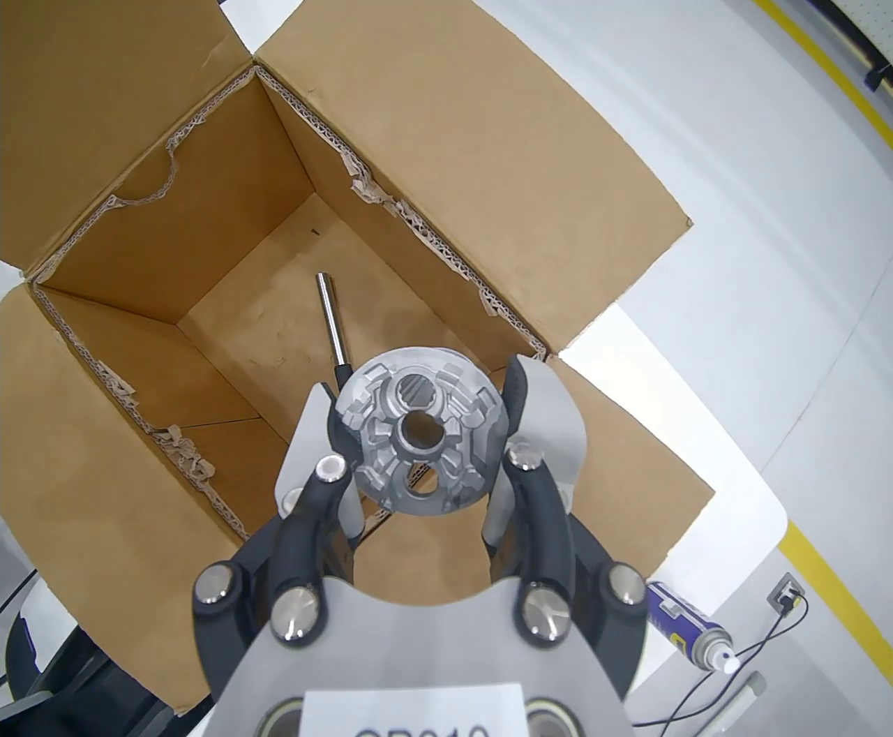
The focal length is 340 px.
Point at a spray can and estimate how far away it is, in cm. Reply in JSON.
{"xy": [688, 628], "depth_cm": 30.6}
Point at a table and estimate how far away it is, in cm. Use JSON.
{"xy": [721, 437], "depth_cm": 38.3}
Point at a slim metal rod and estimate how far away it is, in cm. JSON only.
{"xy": [330, 318], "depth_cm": 35.5}
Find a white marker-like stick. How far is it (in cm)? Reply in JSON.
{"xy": [742, 702], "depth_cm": 90.8}
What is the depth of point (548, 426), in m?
0.092
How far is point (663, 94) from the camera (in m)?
1.069
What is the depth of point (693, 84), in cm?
107.8
